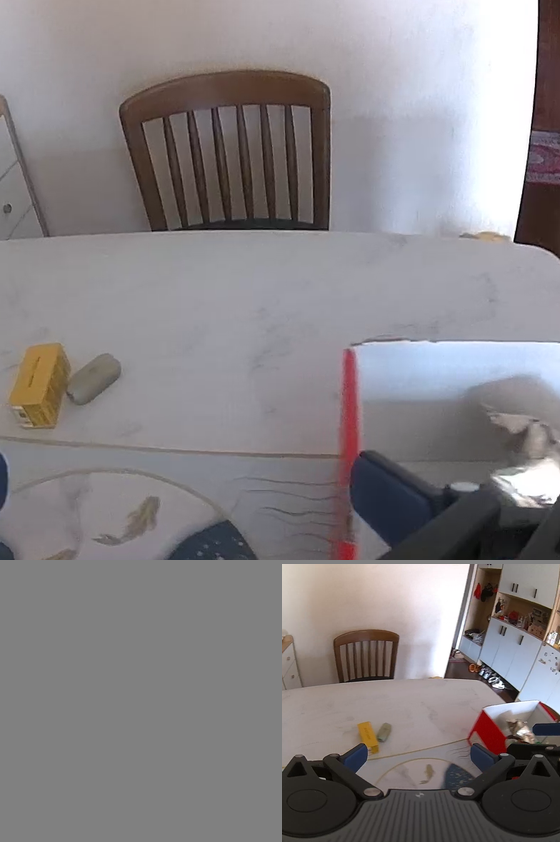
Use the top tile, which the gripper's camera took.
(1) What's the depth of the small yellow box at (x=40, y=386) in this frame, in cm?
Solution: 38.6 cm.
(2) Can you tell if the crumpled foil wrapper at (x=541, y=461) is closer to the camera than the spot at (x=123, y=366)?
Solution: yes
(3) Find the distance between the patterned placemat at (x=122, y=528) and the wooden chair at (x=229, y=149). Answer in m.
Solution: About 1.000 m, straight-line.
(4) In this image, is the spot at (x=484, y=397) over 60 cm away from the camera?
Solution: no
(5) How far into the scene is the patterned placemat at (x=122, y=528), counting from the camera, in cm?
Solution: I'd say 32.0 cm.
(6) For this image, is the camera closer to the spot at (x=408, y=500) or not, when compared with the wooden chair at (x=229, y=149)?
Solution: yes
